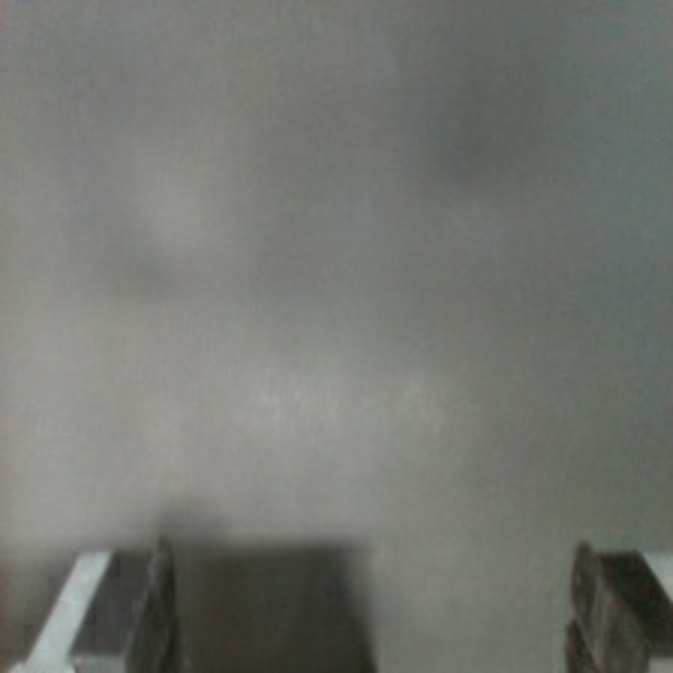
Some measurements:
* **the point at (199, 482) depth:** 11 cm.
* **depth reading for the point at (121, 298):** 10 cm.
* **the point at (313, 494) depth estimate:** 12 cm.
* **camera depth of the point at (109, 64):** 9 cm.
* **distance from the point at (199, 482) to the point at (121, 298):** 3 cm.
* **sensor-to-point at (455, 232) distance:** 11 cm.
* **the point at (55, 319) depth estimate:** 10 cm.
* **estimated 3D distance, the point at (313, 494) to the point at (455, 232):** 5 cm.
